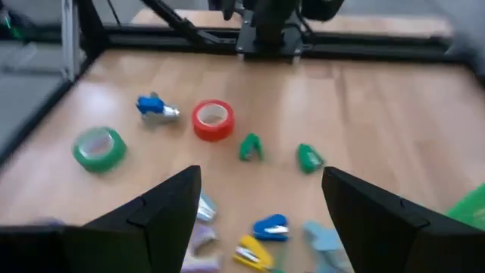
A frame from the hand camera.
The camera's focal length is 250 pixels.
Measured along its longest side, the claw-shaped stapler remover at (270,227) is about 0.037m.
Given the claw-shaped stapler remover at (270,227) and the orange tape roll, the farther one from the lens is the orange tape roll.
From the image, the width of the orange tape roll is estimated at 0.058m.
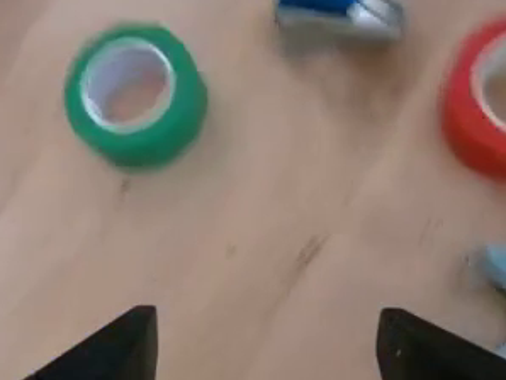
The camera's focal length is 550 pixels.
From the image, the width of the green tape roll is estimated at 0.064m.
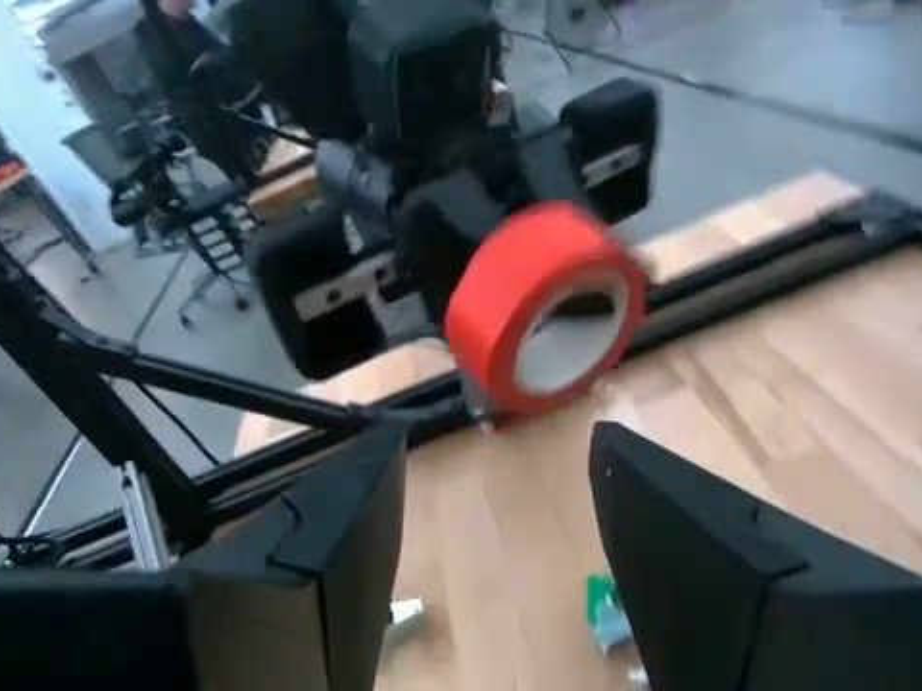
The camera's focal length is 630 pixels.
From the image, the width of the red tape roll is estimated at 0.059m.
